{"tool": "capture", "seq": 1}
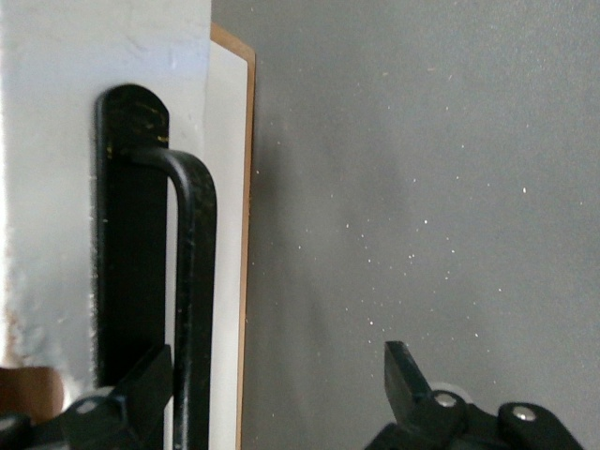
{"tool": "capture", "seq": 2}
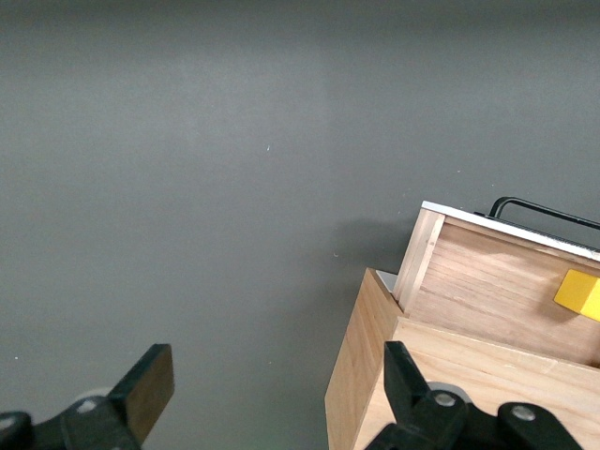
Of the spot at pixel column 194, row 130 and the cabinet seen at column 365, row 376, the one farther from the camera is the spot at pixel column 194, row 130.
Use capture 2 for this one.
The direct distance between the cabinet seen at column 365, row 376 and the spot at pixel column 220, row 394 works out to 32.7 centimetres.
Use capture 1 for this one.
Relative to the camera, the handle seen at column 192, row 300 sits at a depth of 12.6 centimetres.
